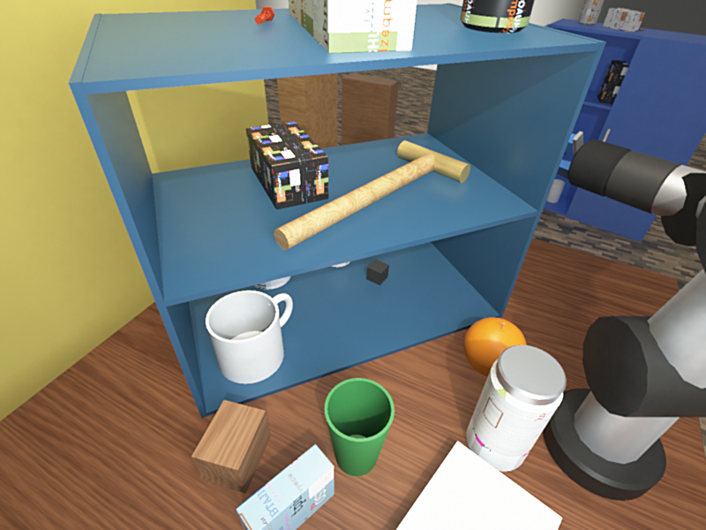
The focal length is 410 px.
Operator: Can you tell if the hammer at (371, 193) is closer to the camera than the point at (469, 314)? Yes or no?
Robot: yes
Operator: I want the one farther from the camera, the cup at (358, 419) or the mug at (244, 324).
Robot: It would be the mug.
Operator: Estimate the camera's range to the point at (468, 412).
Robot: 51.5 centimeters, roughly.
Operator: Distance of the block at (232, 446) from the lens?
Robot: The camera is 41.7 centimeters from the block at (232, 446).
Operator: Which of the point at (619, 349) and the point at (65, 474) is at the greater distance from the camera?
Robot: The point at (65, 474) is deeper.
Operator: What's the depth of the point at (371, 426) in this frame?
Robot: Roughly 46.5 centimeters from the viewpoint.
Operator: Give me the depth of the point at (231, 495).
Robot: It's 43.3 centimeters away.
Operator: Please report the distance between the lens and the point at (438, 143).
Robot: Around 67.5 centimeters.
